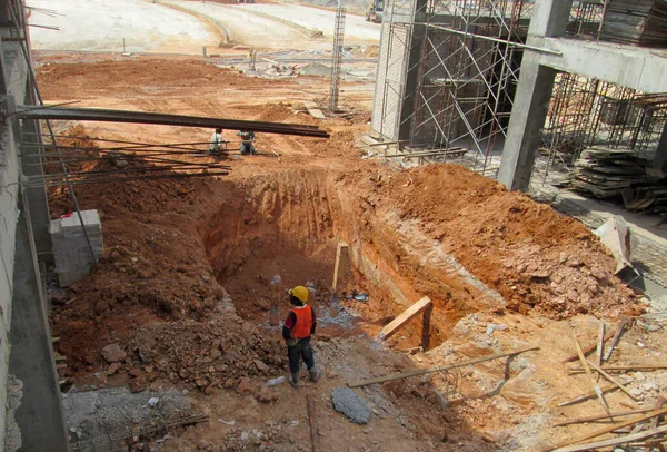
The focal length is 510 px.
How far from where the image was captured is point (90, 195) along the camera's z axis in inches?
434

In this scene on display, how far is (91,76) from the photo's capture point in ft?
77.5

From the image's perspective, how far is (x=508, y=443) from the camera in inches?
269

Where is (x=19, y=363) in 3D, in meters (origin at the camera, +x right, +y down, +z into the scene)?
(-3.18, 1.39, 5.20)

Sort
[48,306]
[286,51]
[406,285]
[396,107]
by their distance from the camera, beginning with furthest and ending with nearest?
[286,51] → [396,107] → [406,285] → [48,306]

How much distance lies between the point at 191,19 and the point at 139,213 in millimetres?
34877

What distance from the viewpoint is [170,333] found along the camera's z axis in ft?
24.7

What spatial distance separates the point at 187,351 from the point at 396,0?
12.8 metres

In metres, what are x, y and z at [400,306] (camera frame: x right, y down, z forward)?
(1.56, 1.87, 11.89)

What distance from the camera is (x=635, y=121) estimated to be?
18.4m

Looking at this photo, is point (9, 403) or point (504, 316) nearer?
point (9, 403)

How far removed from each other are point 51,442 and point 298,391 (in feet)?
10.1

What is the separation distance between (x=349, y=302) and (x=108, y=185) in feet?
20.8

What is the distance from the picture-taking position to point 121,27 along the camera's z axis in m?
35.9

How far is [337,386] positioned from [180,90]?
18.3m

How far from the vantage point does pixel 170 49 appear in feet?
108

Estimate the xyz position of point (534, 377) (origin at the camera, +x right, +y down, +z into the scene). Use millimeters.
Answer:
(3048, 2305, 7785)

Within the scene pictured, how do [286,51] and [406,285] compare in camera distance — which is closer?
[406,285]

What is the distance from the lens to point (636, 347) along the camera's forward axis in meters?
8.20

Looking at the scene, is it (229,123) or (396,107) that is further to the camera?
(396,107)

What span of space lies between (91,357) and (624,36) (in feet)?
41.6

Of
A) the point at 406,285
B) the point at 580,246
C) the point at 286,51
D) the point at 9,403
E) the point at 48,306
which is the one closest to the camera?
the point at 9,403

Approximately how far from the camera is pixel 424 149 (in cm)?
1662
